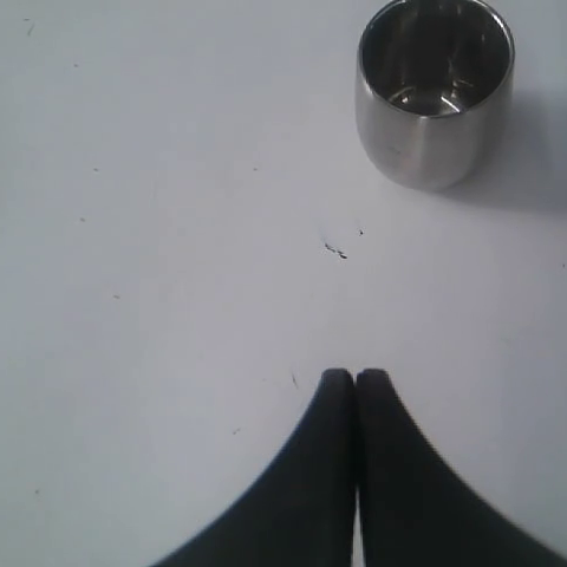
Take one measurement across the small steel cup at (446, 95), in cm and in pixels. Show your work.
Physical size ~ 6.8 cm
Edges: (356, 95), (510, 95)
Apparent size = 510 - 356 = 154 px
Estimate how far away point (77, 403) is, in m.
0.289
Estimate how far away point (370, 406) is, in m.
0.098
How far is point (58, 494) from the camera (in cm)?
27.2
